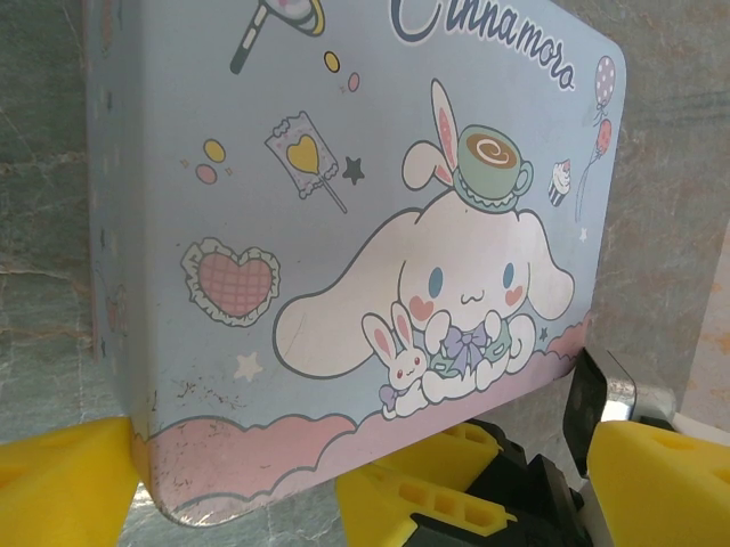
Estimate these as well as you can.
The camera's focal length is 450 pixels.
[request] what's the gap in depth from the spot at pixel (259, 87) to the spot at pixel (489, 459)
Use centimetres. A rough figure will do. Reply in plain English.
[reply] 12 centimeters more distance.
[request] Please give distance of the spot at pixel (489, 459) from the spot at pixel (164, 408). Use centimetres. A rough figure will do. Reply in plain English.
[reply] I get 16 centimeters.
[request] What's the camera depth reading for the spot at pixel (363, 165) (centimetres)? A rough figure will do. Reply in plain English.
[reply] The spot at pixel (363, 165) sits about 10 centimeters away.
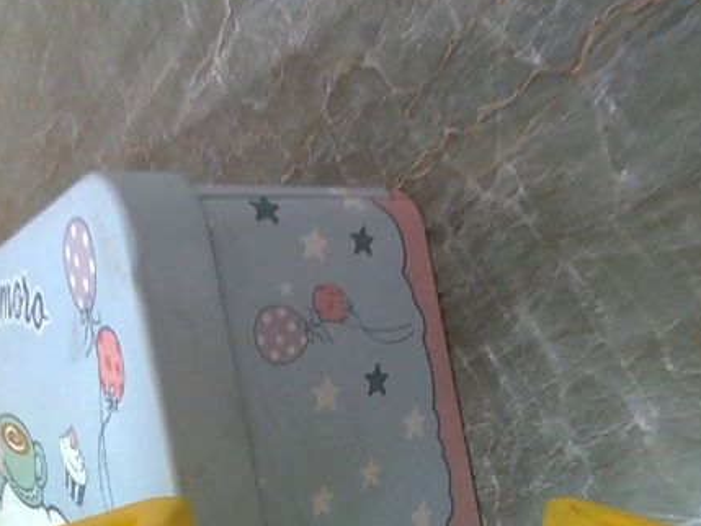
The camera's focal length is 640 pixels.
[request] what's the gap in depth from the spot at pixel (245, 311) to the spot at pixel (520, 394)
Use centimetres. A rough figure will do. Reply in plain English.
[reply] 2 centimeters more distance.
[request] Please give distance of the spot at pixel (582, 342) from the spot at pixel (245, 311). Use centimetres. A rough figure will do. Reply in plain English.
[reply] I get 7 centimeters.
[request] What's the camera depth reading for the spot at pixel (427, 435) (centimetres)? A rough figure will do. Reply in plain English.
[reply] The spot at pixel (427, 435) sits about 14 centimeters away.
